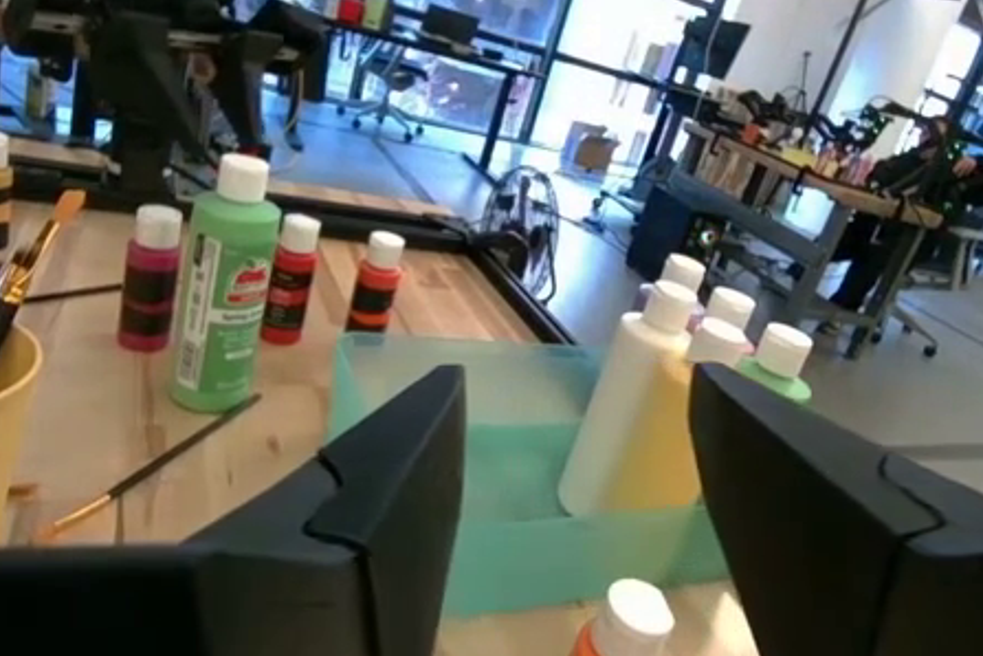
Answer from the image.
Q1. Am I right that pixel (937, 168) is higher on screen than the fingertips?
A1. yes

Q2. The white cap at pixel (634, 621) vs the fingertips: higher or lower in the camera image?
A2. lower

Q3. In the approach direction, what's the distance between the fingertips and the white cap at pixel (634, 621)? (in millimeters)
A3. about 104 mm

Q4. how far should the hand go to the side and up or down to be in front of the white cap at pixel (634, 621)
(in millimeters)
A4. 29 mm right, 154 mm down

